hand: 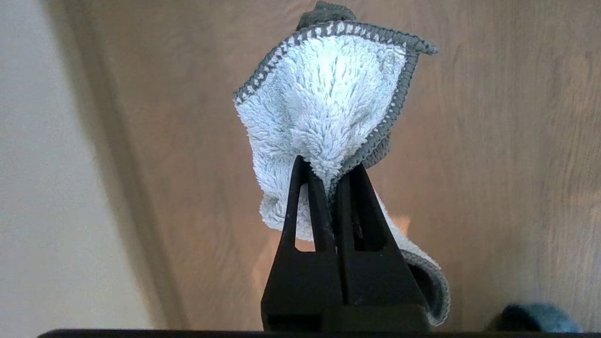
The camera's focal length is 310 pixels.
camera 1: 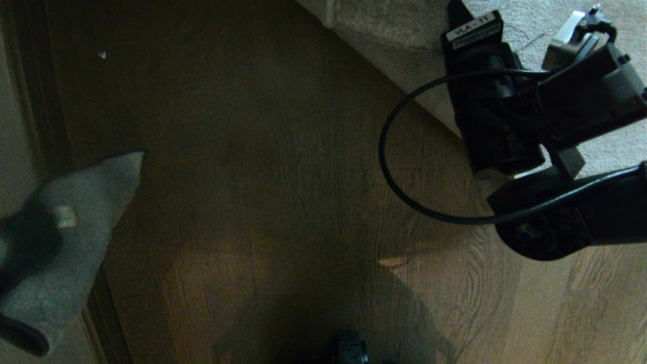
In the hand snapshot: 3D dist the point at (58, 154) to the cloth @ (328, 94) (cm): 37.6
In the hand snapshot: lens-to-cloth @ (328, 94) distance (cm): 9.5
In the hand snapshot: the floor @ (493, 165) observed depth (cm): 48.0
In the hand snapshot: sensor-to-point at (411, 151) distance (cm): 47.4
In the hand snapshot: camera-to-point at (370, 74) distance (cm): 9.8
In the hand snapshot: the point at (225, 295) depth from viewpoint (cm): 54.3
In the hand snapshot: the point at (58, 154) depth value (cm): 34.3
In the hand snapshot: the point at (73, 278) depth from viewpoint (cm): 34.1
